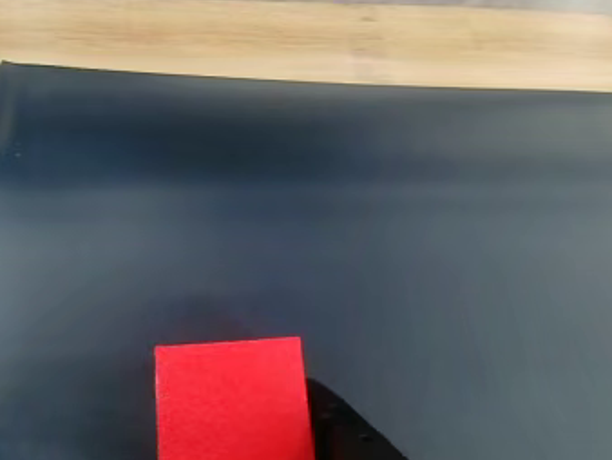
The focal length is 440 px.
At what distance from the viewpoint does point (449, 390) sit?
0.590 ft

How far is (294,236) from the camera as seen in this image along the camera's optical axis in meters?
0.18

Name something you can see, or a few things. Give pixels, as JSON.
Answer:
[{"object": "red cube", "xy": [232, 422]}]

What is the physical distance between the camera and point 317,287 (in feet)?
0.59

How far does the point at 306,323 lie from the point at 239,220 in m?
0.05

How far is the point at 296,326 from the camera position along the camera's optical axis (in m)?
0.17

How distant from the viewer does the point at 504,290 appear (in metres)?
0.20

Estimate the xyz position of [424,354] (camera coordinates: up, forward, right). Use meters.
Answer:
(-0.048, 0.182, 0.044)

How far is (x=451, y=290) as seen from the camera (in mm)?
194

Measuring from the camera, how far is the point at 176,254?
0.552ft

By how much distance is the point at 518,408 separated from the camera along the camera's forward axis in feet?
0.61

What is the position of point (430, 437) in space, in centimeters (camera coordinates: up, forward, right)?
(-7.6, 17.2, 4.4)
